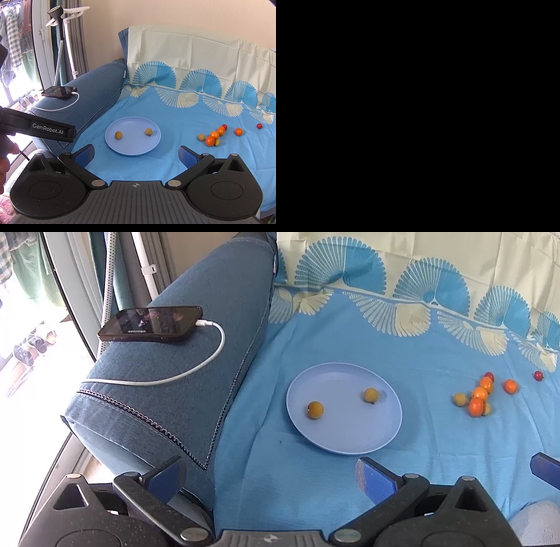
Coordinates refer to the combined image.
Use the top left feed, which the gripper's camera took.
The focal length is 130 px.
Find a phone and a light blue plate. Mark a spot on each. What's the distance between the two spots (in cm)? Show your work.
Phone: at (59, 91), depth ≈ 41.1 cm
Light blue plate: at (131, 150), depth ≈ 40.7 cm
Gap across the image ≈ 33.4 cm
Depth gap = 41.1 - 40.7 = 0.4 cm
Straight-line distance = sqrt(gap across the image^2 + depth gap^2) = sqrt(33.4^2 + 0.4^2) = 33.4 cm
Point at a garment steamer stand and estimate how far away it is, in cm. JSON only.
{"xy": [60, 34], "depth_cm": 61.2}
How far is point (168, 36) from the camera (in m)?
0.631
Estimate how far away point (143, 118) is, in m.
0.512
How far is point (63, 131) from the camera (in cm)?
13.4
